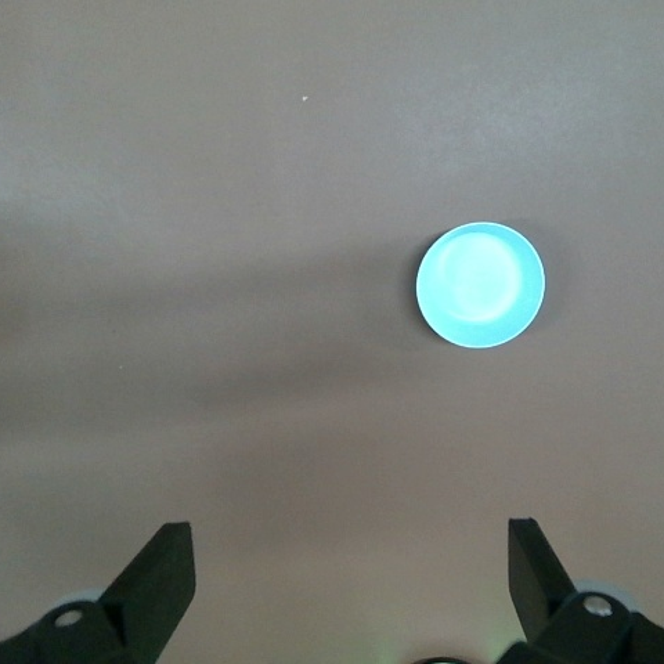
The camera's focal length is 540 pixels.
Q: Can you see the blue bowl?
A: yes
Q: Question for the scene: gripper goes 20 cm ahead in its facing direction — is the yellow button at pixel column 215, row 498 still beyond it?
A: There isn't a yellow button in this view.
